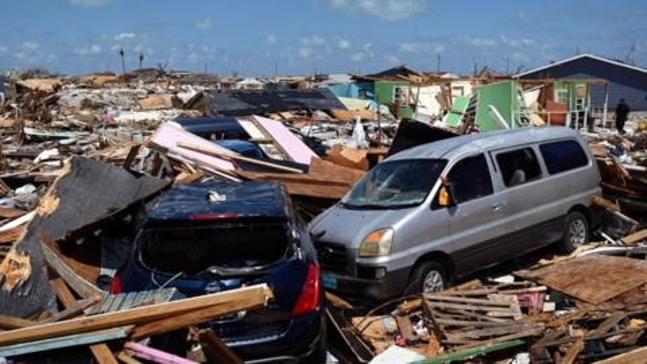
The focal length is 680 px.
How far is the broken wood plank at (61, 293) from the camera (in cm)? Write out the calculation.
Opposite edges: (53, 279), (72, 306)
True size ≈ 29.2 cm
Size in pixels = √((72 - 53)² + (306 - 279)²) = 33 px
Distance from the camera = focal length · true size / size in pixels = 680 · 29.2 / 33 = 601.7 cm
